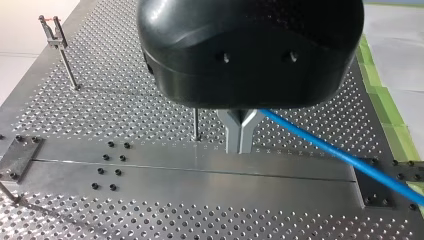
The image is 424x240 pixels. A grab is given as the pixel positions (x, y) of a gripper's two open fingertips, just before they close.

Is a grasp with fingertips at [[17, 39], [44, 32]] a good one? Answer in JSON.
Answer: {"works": false, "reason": "finger_hits_object"}

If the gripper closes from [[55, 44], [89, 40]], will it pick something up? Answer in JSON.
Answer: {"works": false, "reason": "misses"}

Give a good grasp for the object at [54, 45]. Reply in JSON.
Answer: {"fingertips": [[40, 37], [69, 30]]}

